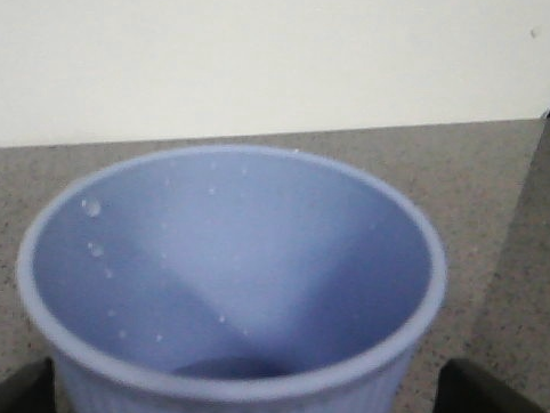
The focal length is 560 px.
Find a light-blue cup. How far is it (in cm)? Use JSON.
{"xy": [235, 300], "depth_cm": 15.7}
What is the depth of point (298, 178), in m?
0.140
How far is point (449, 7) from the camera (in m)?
0.392
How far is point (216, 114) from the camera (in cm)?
40.2
